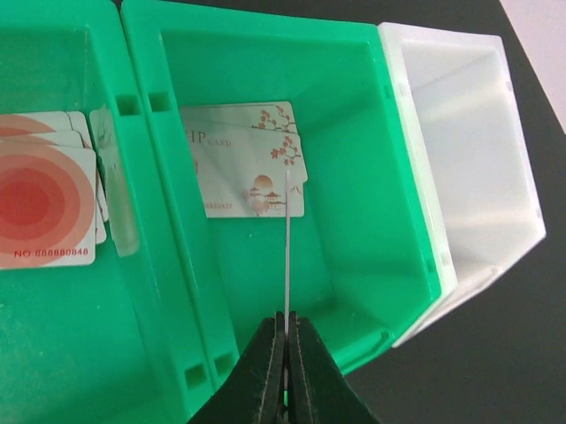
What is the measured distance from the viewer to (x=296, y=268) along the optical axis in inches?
8.68

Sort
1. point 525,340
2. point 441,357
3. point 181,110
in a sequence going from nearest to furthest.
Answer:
point 181,110
point 441,357
point 525,340

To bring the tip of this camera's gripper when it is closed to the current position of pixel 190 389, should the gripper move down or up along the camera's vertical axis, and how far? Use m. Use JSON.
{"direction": "down", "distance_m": 0.022}

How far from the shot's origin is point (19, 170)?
0.147 m

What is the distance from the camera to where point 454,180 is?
276 millimetres

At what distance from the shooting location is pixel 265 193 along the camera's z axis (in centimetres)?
21.0

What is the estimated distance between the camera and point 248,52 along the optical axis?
0.147 metres

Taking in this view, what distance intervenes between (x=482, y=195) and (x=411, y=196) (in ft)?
0.405

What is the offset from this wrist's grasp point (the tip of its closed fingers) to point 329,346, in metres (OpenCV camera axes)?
(0.024, 0.038, 0.091)

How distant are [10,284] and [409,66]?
243 mm

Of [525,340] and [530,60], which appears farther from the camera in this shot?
[530,60]

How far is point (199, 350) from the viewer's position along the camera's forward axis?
0.110m

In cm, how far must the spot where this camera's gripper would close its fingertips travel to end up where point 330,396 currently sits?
4.2

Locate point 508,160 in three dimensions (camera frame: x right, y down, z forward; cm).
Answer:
(15.8, -3.8, 24.0)

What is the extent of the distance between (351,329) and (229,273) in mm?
79

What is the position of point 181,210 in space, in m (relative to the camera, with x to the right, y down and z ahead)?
(-0.033, -0.001, 0.111)

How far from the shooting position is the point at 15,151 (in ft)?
0.482

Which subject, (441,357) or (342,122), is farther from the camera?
(441,357)

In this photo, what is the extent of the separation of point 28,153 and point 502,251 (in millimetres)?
297

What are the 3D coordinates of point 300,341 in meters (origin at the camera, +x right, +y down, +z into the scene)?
(0.004, 0.027, 0.075)

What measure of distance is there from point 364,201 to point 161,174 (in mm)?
119

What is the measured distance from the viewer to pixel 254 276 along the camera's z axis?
0.674 feet

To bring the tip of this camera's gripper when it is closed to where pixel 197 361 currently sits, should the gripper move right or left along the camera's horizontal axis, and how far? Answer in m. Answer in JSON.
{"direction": "left", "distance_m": 0.028}

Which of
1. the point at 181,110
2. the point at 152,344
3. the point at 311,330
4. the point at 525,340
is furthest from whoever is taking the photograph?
the point at 525,340

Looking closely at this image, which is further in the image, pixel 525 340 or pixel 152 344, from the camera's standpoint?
pixel 525 340

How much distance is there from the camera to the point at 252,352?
0.230ft

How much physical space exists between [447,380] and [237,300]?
206 mm
